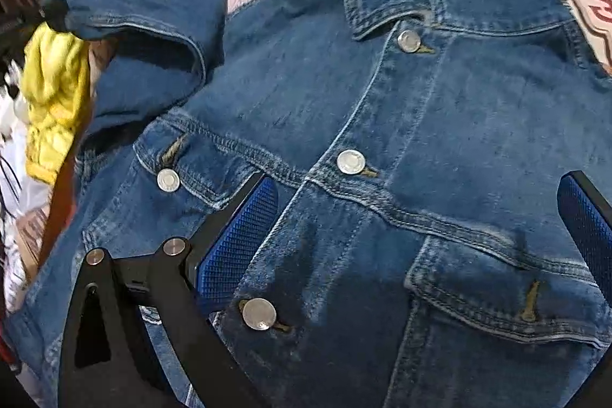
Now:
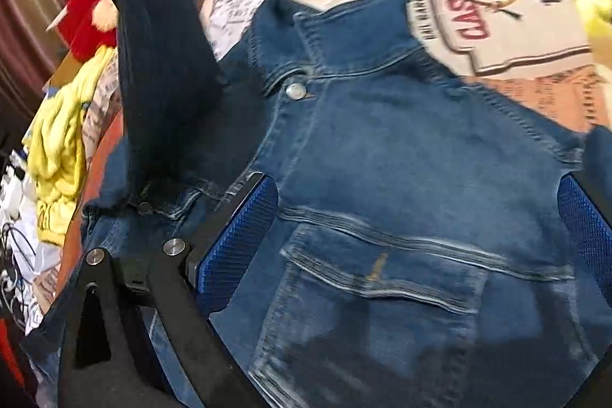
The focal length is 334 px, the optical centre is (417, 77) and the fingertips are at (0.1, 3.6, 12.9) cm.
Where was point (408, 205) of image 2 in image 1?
[554, 216]
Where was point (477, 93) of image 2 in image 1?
out of view
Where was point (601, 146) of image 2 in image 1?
out of view
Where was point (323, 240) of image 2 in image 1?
[460, 264]
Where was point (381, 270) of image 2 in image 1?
[534, 304]
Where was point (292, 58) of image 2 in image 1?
out of view
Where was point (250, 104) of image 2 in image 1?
[334, 46]
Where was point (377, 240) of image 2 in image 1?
[524, 263]
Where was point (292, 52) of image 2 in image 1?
out of view
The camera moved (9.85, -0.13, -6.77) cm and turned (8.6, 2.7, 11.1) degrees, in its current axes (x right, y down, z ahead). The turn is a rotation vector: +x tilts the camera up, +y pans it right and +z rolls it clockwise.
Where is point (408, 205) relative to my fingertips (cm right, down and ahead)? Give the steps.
Match in image 1: (554, 216)
Lens distortion: too large to triangulate
Estimated depth ≈ 23.2 cm
Right of the camera ≈ -0.6 cm
Down from the camera ≈ 9.4 cm
Offset = (right, down, depth) − fingertips = (-0.6, 9.4, 23.2) − (0.1, 3.6, 12.9) = (-0.7, 5.8, 10.3) cm
Is that point where the fingertips would close? no
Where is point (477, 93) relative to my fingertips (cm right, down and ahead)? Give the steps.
Match in image 1: out of view, so can't triangulate
Estimated depth ≈ 29.8 cm
Right of the camera ≈ 5.5 cm
Down from the camera ≈ 1.5 cm
Offset = (right, down, depth) − fingertips = (5.5, 1.5, 29.8) − (0.1, 3.6, 12.9) = (5.4, -2.1, 16.9) cm
Is that point where the fingertips would close? no
